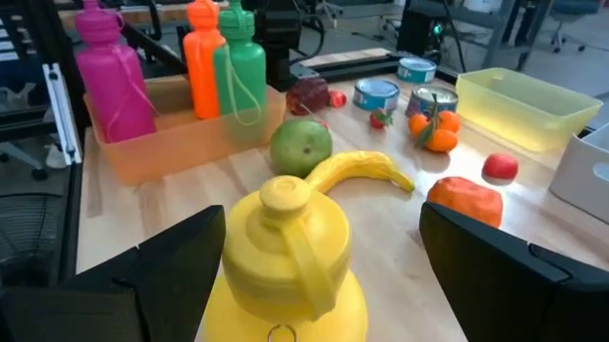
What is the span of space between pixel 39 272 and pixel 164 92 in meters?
0.701

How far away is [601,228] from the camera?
0.369 m

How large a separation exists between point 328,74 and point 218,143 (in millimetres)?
350

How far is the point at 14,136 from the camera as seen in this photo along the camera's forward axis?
48.4cm

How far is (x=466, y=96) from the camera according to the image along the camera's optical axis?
1.861ft

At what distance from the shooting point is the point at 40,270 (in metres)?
0.865

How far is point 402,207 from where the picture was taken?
0.391 meters

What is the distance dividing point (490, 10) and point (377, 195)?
354.9 centimetres

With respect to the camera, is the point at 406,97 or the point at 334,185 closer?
the point at 334,185

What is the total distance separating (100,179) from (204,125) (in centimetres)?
15.4

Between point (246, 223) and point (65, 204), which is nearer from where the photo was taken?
point (246, 223)

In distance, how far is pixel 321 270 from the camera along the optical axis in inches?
4.04

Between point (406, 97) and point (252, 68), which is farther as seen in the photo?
point (406, 97)

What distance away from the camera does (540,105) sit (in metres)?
0.568

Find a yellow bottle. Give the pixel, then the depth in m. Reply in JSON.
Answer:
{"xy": [287, 268], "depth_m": 0.105}

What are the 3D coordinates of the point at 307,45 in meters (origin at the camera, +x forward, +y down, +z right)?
(3.829, -1.493, 0.042)

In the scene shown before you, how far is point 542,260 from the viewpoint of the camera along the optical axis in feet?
0.220

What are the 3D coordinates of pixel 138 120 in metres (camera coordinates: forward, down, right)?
(0.444, -0.070, -0.229)
